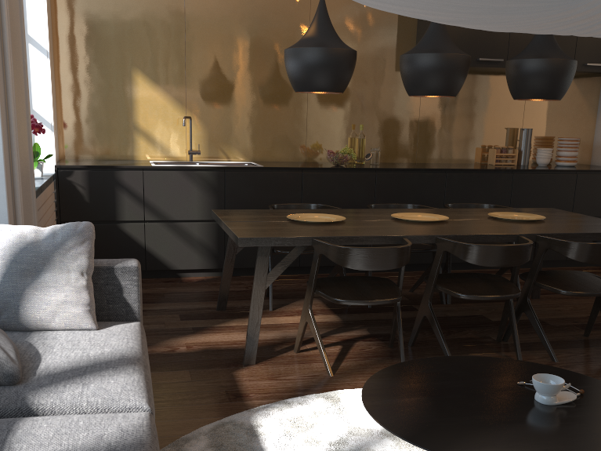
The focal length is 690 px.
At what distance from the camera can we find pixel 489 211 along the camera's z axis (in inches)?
191

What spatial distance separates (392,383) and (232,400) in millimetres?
1201

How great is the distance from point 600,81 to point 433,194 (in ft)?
7.68

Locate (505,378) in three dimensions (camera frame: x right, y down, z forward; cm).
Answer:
(66, 49, 221)

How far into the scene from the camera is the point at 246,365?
3597mm

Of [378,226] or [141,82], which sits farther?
[141,82]

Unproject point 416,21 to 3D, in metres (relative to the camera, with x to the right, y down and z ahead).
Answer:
(1.03, -1.80, 6.43)

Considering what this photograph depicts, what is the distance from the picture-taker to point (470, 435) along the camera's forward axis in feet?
5.84

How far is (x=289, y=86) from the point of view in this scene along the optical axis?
6239mm

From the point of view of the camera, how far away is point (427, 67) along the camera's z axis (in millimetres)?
4038

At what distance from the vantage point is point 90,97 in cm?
584

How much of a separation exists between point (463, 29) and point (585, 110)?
1.78 metres

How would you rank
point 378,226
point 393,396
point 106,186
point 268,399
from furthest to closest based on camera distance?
point 106,186 > point 378,226 > point 268,399 > point 393,396

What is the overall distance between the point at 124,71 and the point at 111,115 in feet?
1.22

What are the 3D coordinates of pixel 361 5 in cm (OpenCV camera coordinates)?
(53, -190, 629)

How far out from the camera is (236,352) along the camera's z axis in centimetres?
379

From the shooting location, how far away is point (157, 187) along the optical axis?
5388 millimetres

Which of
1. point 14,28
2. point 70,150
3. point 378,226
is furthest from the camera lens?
point 70,150

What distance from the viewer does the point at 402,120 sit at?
654 centimetres

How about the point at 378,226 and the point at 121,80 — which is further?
the point at 121,80

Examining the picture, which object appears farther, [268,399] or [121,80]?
[121,80]

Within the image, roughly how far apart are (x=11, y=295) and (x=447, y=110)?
490 centimetres

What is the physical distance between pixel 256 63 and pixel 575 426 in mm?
4829
